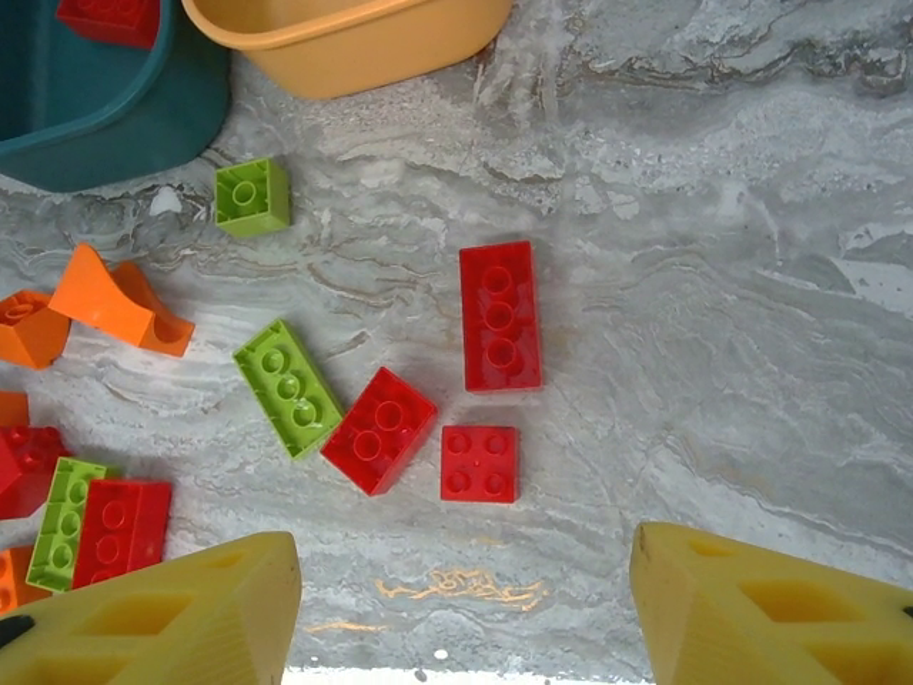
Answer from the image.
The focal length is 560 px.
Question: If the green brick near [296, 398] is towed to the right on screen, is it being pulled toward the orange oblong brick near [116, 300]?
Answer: no

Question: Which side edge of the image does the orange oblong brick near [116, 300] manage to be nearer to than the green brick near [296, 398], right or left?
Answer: left

